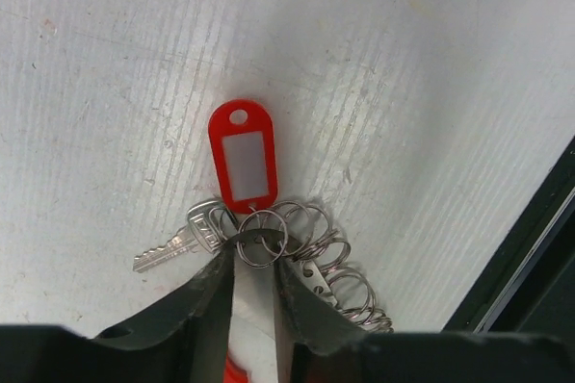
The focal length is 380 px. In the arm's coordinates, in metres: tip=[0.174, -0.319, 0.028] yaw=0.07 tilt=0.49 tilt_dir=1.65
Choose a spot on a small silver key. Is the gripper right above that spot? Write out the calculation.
Small silver key: at (203, 232)
Where the gripper would land: (253, 251)
Offset right in the picture ≈ -0.022 m
Offset up in the picture ≈ 0.008 m
Picture right, in the arm's axes = (cos(yaw), sin(yaw)) = (cos(0.07), sin(0.07)) = (0.998, 0.070)
Picture up, in the arm's axes = (-sin(yaw), cos(yaw)) = (-0.070, 0.998)
Move = offset right · picture right + offset up · picture up = -0.022 · (0.998, 0.070) + 0.008 · (-0.070, 0.998) = (-0.023, 0.006) m
New position = tip + move = (0.174, -0.319) + (-0.023, 0.006) = (0.151, -0.313) m
Length of the move = √((-0.023)² + 0.006²) = 0.024 m
Lined up (within 0.02 m)? 0.024 ≥ 0.02, so no
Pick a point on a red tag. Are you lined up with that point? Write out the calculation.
Red tag: at (240, 124)
Where the gripper would land: (253, 251)
Offset right in the picture ≈ -0.004 m
Offset up in the picture ≈ 0.052 m
Picture right, in the arm's axes = (cos(yaw), sin(yaw)) = (cos(0.07), sin(0.07)) = (0.998, 0.070)
Picture up, in the arm's axes = (-sin(yaw), cos(yaw)) = (-0.070, 0.998)
Move = offset right · picture right + offset up · picture up = -0.004 · (0.998, 0.070) + 0.052 · (-0.070, 0.998) = (-0.008, 0.052) m
New position = tip + move = (0.174, -0.319) + (-0.008, 0.052) = (0.166, -0.267) m
Length of the move = √((-0.008)² + 0.052²) = 0.053 m
Lined up (within 0.02 m)? 0.053 ≥ 0.02, so no
